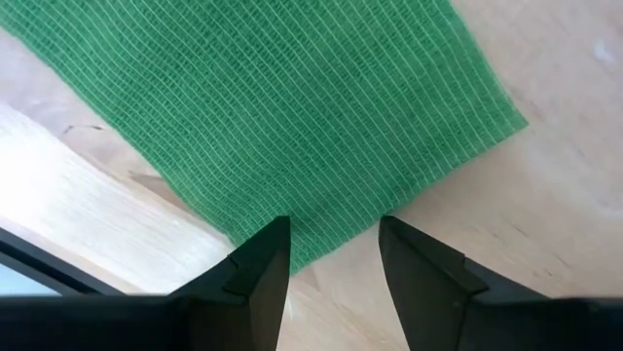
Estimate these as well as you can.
Question: Find the gripper displacement, left-right and up-down in the camera view, that aligns it with the bright green soft cloth bandage. [centimetres] Use signs: + is right and up.
Answer: (-1.3, 4.1)

